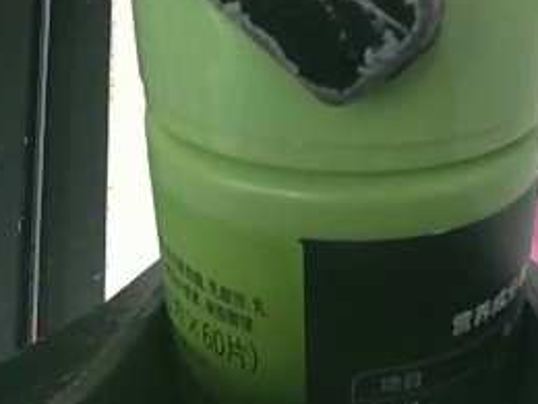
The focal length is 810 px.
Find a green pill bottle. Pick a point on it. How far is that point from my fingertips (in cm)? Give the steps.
Where the fingertips would meet: at (346, 260), depth ≈ 14.9 cm
Green pill bottle: at (344, 245), depth ≈ 8.5 cm
Forward = object depth - fingertip depth = 8.5 - 14.9 = -6.4 cm
Right of the fingertips ≈ 0.0 cm
Down from the fingertips ≈ -0.9 cm
Distance = √(forward² + right² + down²) = √((-6.4)² + 0.0² + (-0.9)²) = 6.5 cm
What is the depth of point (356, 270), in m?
0.086
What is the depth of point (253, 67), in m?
0.077
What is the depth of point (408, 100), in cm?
7.8
